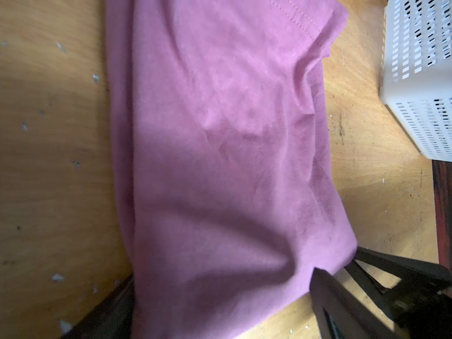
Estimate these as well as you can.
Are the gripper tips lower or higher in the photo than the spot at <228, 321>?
Higher
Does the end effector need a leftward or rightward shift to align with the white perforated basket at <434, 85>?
Right
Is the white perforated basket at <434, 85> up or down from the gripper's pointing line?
Up
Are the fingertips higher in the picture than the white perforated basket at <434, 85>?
No
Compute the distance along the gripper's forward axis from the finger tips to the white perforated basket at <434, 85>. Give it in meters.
0.192 meters
